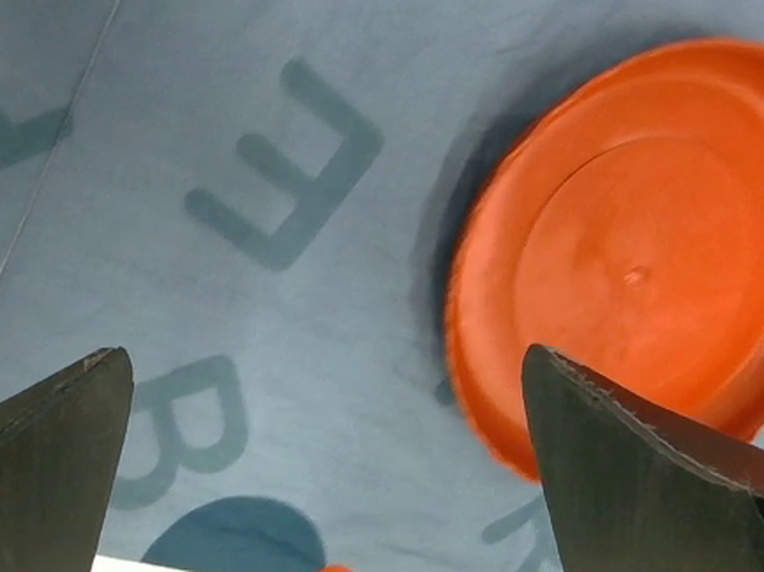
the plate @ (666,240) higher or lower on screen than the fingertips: higher
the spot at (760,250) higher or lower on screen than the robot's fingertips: higher
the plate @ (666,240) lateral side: right
